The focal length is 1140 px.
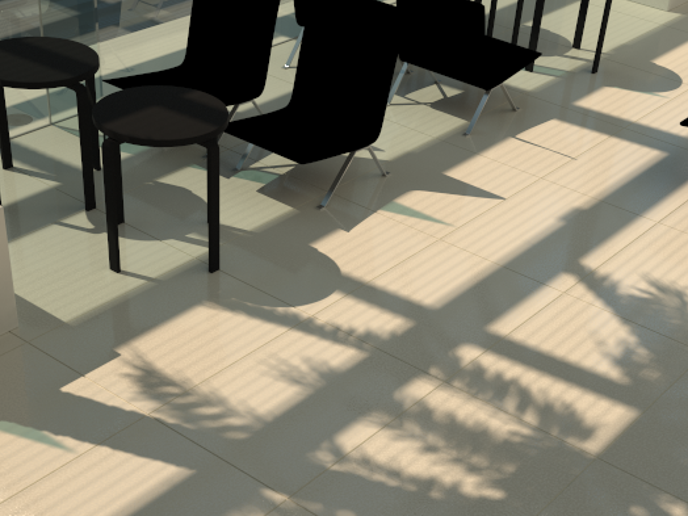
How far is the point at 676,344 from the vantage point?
5816 millimetres

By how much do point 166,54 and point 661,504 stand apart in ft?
16.3

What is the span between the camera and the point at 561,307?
605cm

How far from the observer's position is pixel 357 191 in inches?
279

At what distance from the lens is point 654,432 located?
5.16 m

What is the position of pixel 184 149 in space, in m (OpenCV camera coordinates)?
(-1.01, -0.67, 7.42)

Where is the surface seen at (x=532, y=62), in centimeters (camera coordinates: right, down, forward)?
(143, -146, 898)

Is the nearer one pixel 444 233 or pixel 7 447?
pixel 7 447

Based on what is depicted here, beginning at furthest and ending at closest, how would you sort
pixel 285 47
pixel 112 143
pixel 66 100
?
pixel 285 47 → pixel 66 100 → pixel 112 143

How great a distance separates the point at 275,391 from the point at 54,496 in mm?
1161

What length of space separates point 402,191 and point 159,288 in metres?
1.84

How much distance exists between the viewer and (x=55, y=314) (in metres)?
5.68

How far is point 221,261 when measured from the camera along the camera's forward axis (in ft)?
20.5

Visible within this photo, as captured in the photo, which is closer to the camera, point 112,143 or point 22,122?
point 112,143

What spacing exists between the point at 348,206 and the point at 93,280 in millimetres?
1657

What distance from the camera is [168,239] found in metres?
6.41

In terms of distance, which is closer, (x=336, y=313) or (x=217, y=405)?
(x=217, y=405)

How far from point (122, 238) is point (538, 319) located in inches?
90.9

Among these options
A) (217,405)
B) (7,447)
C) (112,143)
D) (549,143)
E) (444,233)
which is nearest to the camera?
(7,447)

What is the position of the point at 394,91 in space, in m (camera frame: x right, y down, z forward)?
(0.35, -1.15, 8.27)

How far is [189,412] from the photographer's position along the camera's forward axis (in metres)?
5.06

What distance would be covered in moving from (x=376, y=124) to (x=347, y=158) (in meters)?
0.31

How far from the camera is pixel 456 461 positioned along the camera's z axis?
4.89 m
